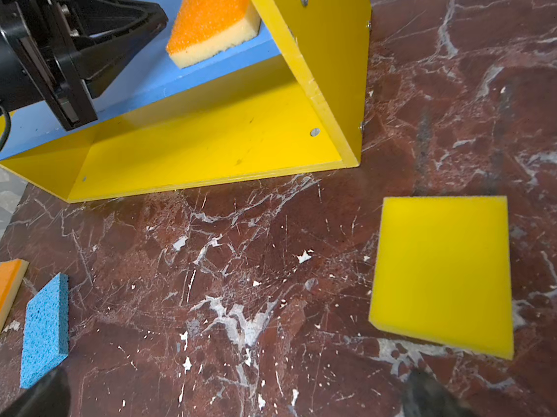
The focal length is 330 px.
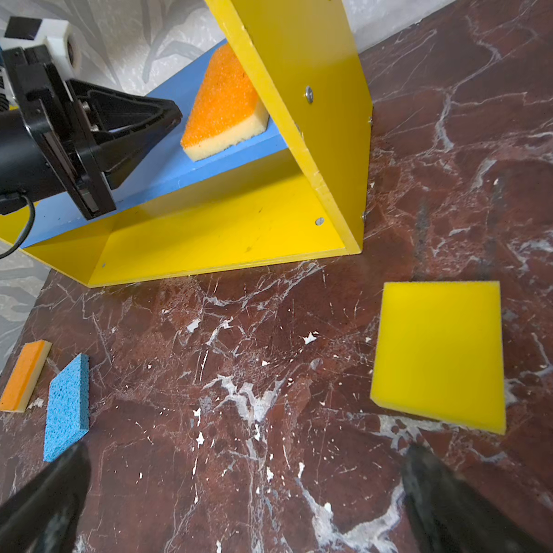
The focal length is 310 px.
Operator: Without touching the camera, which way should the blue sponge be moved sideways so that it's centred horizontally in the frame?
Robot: right
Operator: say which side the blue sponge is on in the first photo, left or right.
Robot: left
